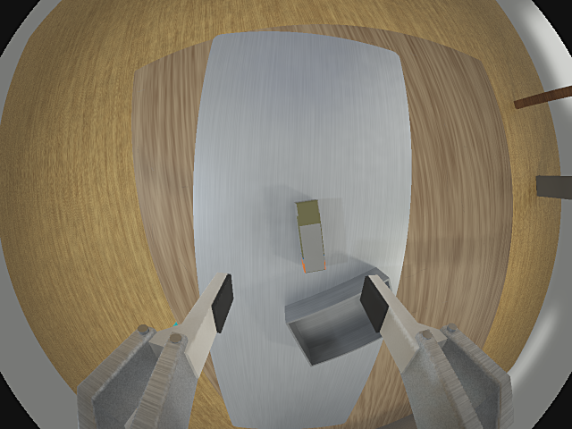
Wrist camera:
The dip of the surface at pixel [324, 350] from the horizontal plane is 90 degrees.
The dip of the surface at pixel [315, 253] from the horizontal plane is 0 degrees.
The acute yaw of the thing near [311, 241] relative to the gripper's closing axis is 80 degrees.
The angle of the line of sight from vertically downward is 7 degrees.
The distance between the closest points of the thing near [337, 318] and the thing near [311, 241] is 0.03 meters.
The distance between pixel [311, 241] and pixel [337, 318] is 0.10 meters.
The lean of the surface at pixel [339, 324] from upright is 90 degrees.
